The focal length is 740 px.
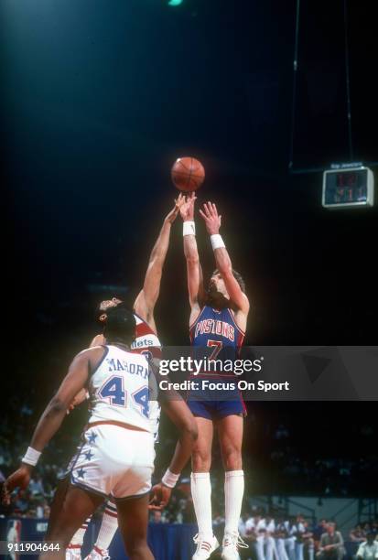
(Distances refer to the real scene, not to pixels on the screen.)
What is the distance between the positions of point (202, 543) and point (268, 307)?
44.4 feet

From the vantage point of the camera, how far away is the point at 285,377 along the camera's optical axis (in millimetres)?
18172

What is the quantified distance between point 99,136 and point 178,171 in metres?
8.13

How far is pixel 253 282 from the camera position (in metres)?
19.5

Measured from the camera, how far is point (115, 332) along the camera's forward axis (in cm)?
478

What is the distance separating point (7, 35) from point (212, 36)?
368 centimetres

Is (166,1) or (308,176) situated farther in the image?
(308,176)

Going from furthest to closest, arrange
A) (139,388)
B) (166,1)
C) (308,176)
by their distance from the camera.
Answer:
(308,176)
(166,1)
(139,388)

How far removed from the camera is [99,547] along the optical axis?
21.0ft

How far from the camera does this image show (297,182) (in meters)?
17.0

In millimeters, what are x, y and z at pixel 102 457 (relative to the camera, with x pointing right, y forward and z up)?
(-519, 4406, -1062)

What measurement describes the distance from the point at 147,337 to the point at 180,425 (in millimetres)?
2371

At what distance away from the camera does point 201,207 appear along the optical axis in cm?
1677

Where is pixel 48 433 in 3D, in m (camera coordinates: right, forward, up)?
(-0.82, 4.30, -0.89)

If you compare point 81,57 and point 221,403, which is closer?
point 221,403

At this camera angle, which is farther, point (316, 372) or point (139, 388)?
point (316, 372)

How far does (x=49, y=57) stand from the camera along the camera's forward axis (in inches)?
528

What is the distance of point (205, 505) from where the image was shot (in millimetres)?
6648

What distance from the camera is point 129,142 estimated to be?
1598cm

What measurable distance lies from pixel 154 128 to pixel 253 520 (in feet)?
27.2

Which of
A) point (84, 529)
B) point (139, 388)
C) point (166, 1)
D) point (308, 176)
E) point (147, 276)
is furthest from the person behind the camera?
point (308, 176)

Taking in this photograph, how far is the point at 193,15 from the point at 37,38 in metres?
2.79

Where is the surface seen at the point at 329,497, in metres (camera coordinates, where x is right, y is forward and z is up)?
(3.14, 16.55, -4.87)
